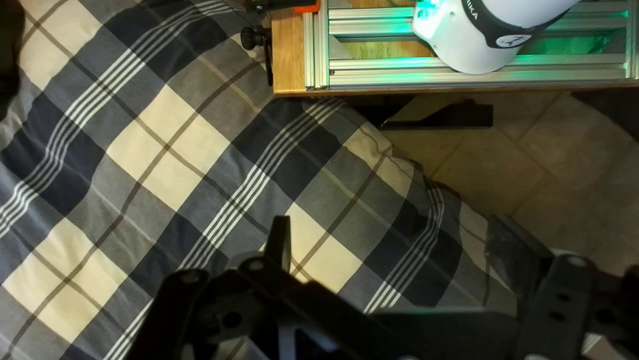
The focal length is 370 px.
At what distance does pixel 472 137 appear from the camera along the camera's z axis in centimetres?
140.1

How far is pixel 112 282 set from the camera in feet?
2.178

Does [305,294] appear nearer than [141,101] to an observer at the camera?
Yes

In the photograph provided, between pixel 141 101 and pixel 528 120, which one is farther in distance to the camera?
pixel 528 120

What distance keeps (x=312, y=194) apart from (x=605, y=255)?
4.460ft

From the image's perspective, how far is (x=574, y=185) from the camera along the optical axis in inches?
54.75

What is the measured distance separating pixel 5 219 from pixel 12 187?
0.058 meters

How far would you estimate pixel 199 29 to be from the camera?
66.8 centimetres

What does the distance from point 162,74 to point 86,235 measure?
323mm

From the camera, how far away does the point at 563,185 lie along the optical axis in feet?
4.569

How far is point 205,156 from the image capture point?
651 millimetres

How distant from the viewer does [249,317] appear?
0.115 m

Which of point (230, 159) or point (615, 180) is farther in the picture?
point (615, 180)

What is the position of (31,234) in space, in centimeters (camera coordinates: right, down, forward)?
(-52.1, 9.3, 66.0)

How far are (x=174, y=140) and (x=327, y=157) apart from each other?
0.273 meters

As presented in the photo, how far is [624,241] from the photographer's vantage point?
1.394 meters

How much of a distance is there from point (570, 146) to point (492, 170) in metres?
0.299

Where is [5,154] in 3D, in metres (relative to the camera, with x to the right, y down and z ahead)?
(-0.571, -0.050, 0.661)

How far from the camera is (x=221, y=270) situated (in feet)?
2.131

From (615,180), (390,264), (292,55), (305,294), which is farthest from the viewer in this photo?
(615,180)

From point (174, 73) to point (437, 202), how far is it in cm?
53.3

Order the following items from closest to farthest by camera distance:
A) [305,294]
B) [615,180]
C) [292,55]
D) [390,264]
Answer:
[305,294] → [292,55] → [390,264] → [615,180]

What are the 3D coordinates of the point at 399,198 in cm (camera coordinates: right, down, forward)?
(14.0, 2.9, 65.6)
